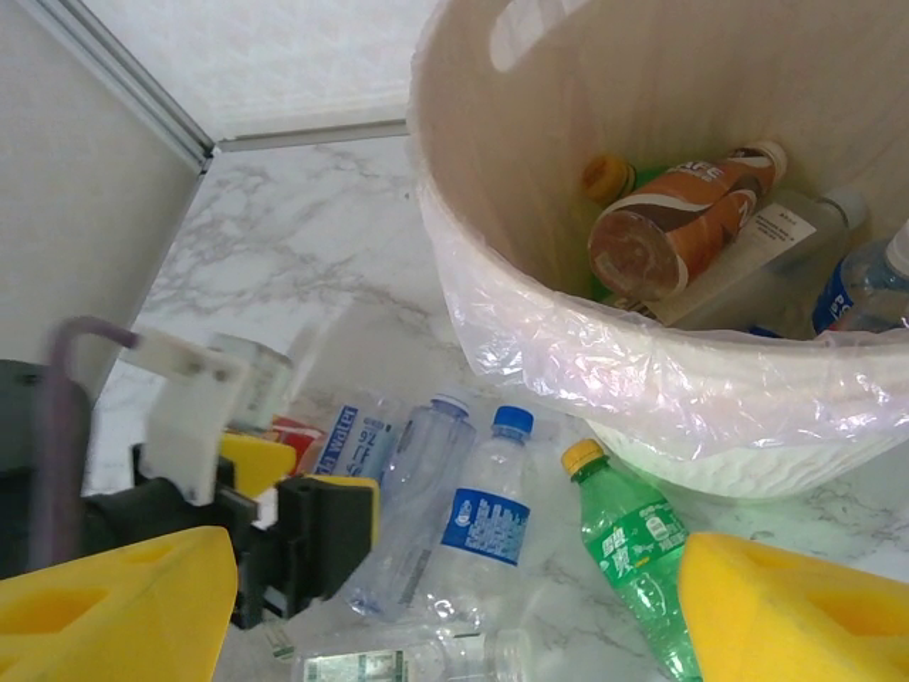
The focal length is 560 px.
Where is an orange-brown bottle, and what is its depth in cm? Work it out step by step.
Position in the image: (661, 235)
Edge pixels: (659, 177), (721, 249)
Span in pixels = √((721 - 659)² + (249 - 177)²) = 95 px
True span ≈ 5.2 cm
Distance from the camera = focal length · true span / span in pixels = 560 · 5.2 / 95 = 30.7 cm
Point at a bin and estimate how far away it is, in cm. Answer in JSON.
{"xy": [531, 85], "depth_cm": 29.4}
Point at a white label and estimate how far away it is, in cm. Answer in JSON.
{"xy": [774, 230], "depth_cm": 33.9}
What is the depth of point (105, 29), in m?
0.67
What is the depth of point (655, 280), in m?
0.30
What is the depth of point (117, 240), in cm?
73.9
